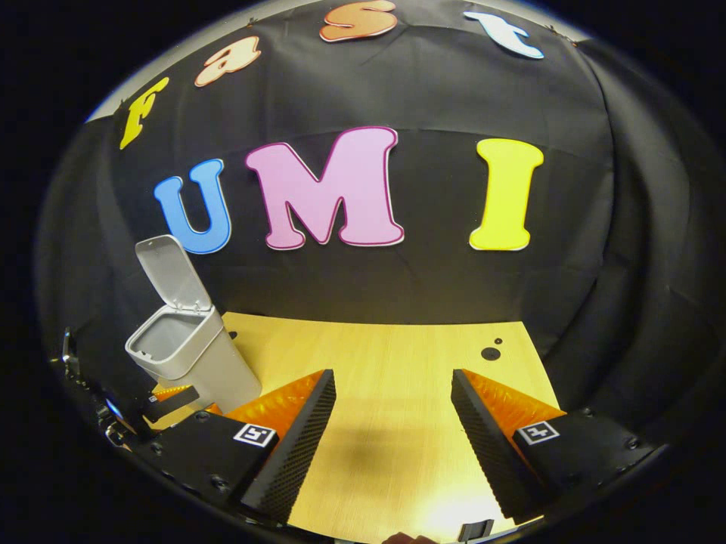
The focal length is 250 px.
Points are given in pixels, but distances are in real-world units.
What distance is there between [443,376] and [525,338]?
30.2cm

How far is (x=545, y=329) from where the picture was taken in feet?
2.11

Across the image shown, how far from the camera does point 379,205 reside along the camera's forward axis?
51.6 cm

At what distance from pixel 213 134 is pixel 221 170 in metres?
0.13

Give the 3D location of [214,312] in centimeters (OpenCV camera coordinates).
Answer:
(-31.4, 9.3, 43.4)

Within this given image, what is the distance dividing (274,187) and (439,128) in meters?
0.40

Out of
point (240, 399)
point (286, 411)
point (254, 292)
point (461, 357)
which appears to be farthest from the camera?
point (254, 292)

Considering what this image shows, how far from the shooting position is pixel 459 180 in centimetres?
44.7

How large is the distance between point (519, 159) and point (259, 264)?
757mm

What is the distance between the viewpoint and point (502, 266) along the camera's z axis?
0.55m

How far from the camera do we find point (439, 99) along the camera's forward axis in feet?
1.19

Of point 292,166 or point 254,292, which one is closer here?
point 292,166

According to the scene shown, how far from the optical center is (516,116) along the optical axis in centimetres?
33.6

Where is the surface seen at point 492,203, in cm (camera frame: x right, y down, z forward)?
(28.1, -17.4, 45.8)

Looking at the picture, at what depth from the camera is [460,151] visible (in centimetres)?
41.3

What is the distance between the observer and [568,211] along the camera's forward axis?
0.41 m

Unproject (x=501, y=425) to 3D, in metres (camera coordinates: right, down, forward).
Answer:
(0.056, 0.073, 0.069)

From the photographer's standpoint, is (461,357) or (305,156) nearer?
(305,156)

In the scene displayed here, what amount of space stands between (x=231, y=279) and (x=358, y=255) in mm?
478

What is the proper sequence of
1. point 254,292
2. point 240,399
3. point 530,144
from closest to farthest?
point 530,144, point 240,399, point 254,292

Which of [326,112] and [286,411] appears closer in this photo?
[286,411]

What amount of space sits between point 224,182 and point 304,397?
65.3cm

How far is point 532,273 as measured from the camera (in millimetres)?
536
